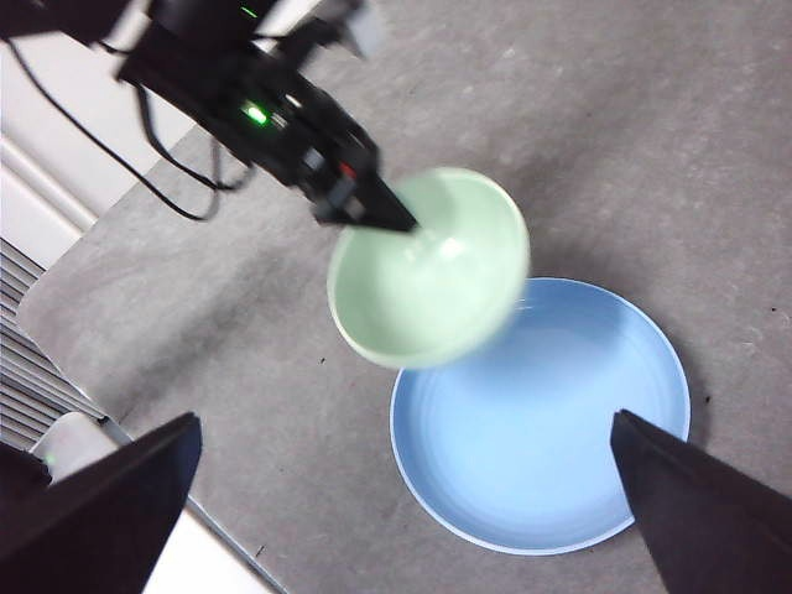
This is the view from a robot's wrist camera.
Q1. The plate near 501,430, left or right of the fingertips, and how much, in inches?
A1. Right 2.6 inches.

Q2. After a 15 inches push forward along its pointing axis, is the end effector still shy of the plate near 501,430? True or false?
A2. False.

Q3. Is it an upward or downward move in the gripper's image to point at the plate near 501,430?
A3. Down.

